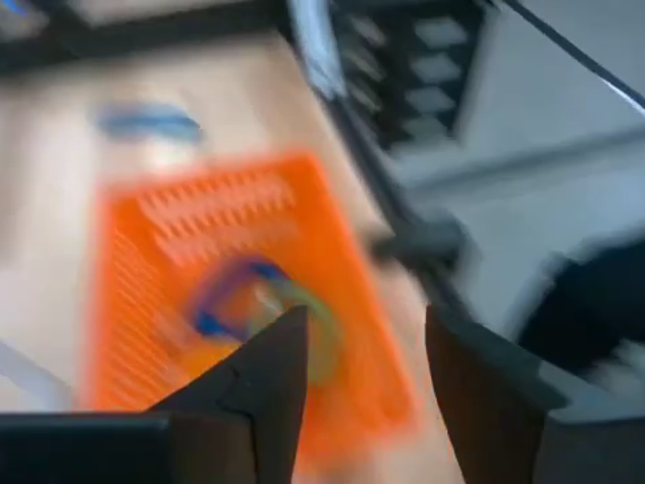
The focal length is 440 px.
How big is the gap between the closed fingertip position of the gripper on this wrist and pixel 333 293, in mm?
112

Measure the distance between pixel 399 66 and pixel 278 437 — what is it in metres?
0.485

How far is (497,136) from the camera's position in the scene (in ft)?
5.467

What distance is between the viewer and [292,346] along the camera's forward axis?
82 millimetres

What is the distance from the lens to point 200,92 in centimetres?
37.9

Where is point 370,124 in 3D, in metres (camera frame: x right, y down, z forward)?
(0.061, -0.150, 0.557)

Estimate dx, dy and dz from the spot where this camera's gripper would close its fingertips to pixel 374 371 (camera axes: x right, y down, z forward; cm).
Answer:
(0.9, 3.4, 7.0)

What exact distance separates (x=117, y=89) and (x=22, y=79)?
89 millimetres

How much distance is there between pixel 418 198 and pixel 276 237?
127.9 centimetres

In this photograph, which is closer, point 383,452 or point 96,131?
point 383,452

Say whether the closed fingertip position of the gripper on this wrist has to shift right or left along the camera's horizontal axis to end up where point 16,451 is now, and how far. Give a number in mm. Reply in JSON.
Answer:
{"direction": "left", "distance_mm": 38}

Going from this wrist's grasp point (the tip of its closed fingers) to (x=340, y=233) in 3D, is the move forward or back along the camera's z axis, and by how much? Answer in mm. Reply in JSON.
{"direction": "forward", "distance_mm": 89}

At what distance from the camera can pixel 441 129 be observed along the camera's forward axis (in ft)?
1.867

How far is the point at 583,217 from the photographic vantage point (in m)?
1.391

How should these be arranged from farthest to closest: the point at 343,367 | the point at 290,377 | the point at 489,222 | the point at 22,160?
the point at 489,222, the point at 22,160, the point at 343,367, the point at 290,377

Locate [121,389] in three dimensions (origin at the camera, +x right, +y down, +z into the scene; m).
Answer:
(-0.079, 0.058, 0.171)

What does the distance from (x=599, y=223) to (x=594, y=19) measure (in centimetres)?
148.6

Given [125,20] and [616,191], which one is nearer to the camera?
[125,20]

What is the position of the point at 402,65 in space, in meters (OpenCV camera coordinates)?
(0.090, -0.198, 0.487)

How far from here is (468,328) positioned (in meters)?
0.089

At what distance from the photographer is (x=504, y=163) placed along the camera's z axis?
5.152ft

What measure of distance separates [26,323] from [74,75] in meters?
0.262

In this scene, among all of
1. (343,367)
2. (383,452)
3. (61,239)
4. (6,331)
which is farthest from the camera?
(61,239)

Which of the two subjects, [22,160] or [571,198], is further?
[571,198]

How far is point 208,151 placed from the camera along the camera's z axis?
0.328m

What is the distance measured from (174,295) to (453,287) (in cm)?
15.6

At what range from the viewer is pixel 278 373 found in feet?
0.230
